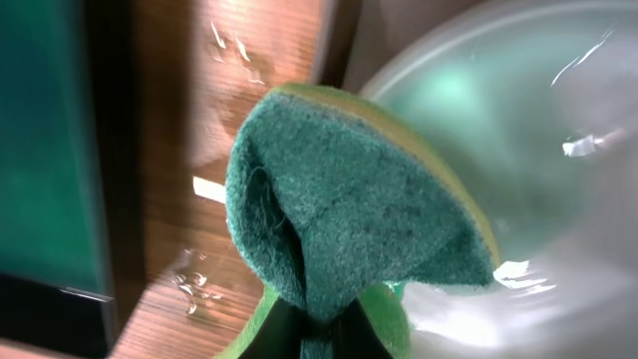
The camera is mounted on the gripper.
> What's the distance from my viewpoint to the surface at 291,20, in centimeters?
around 13.1 cm
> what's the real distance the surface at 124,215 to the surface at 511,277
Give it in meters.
around 0.198 m
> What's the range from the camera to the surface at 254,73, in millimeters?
around 142 mm
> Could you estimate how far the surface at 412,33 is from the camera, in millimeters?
around 126 mm
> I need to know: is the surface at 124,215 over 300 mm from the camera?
nope
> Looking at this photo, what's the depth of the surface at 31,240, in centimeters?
around 19.8 cm
